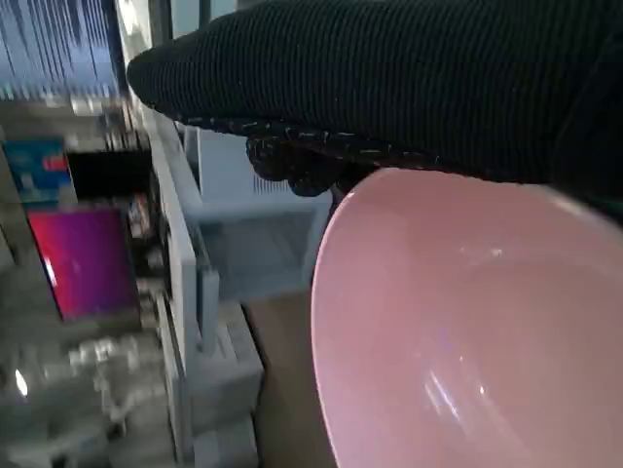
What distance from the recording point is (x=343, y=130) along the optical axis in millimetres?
61

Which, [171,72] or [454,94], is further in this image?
[171,72]

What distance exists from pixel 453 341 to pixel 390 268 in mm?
43

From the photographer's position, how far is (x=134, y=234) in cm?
108.0

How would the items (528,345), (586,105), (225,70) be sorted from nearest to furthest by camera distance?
(586,105), (225,70), (528,345)

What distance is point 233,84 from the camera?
0.067m

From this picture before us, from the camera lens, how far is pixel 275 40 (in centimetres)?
6.1

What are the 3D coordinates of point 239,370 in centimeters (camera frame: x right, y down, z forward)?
(-32.7, 63.7, 181.4)

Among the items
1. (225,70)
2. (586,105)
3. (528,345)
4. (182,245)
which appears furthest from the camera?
(182,245)

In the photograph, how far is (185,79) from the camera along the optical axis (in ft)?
0.233

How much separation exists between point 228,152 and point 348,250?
821 millimetres

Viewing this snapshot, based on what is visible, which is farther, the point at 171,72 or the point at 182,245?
the point at 182,245

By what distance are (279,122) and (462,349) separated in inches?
5.79

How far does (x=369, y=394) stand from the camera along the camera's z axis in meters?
0.194

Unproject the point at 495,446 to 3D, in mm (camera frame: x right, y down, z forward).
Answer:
(77, 89, 162)

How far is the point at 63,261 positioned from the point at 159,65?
1.269 m

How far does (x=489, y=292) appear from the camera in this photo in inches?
6.07

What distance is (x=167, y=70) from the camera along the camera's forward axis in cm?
7.3

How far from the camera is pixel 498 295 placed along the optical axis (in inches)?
5.97

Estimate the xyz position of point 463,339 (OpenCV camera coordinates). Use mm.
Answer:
(67, 47, 171)

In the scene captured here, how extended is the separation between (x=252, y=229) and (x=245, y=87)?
1.189m

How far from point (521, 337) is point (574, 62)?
0.133m

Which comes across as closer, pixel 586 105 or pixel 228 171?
pixel 586 105
